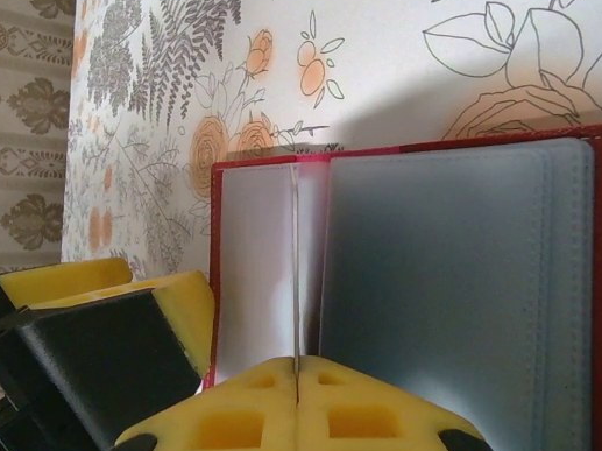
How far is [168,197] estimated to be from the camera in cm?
25.1

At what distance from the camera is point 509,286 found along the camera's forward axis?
8.6 cm

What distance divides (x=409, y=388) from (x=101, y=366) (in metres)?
0.09

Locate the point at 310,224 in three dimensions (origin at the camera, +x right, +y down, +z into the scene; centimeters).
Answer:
(0.3, 0.0, 13.9)

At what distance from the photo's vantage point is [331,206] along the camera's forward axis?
0.428 ft

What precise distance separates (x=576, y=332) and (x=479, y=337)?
0.02 meters

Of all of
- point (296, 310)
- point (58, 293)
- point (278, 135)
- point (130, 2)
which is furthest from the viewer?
point (130, 2)

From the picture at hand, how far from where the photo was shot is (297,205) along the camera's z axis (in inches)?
5.67

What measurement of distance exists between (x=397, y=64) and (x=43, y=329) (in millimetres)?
120

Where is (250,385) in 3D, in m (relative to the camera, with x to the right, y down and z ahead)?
(-0.009, 0.027, 0.079)

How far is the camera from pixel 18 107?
1.719 ft

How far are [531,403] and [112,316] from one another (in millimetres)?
109

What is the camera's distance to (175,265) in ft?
0.79

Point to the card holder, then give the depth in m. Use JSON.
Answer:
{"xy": [451, 312], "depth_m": 0.096}

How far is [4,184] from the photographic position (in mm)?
523

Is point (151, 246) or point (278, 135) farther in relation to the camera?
point (151, 246)

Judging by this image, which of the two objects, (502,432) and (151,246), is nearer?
(502,432)

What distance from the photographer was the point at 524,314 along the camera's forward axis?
8.4 centimetres
